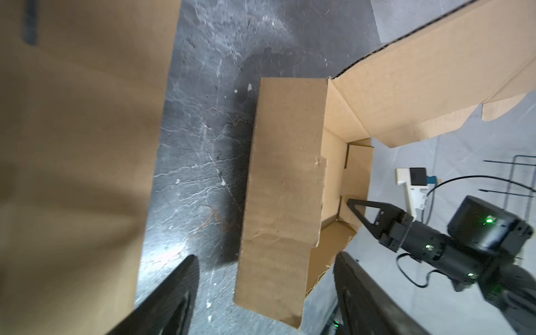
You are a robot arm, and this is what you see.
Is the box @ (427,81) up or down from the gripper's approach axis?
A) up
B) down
A
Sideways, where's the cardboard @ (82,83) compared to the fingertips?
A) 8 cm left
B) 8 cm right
A
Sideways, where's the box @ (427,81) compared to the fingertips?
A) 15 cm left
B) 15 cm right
B
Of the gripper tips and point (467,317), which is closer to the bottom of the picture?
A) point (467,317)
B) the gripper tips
A
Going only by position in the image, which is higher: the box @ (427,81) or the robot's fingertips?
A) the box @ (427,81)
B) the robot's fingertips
A
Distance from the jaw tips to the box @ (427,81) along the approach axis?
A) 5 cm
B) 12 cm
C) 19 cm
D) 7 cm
B
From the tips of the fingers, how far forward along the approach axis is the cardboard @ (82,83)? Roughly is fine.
2 cm
